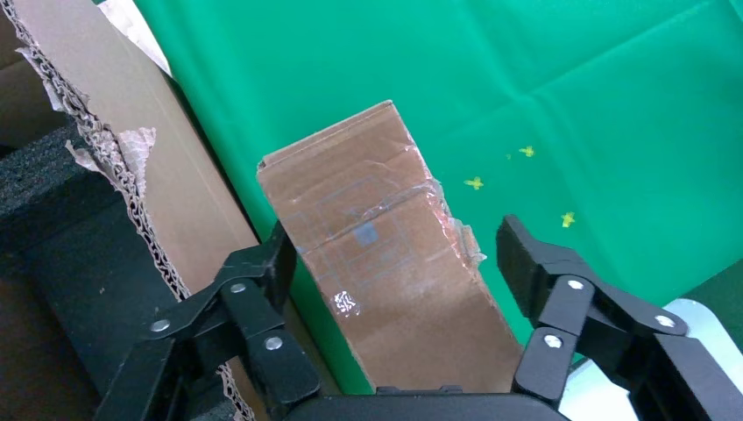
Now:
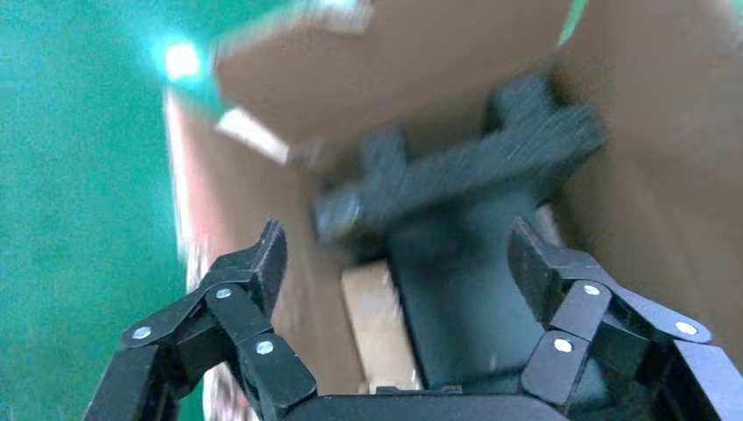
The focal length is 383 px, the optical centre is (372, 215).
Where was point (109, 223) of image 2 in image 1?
out of view
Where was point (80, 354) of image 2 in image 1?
out of view
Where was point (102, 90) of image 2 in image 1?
out of view
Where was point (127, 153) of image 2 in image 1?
out of view
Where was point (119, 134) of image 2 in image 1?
out of view
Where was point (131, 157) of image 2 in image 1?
out of view
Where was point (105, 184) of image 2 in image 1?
out of view
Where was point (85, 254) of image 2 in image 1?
out of view
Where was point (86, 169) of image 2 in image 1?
out of view
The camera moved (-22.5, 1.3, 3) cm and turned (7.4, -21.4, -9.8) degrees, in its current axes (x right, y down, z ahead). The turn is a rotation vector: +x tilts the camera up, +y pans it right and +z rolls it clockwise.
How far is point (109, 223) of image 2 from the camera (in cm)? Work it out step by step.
In image 1: out of view, so can't triangulate
Depth ≈ 49.2 cm
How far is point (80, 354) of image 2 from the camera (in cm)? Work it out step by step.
In image 1: out of view, so can't triangulate
Depth ≈ 48.1 cm
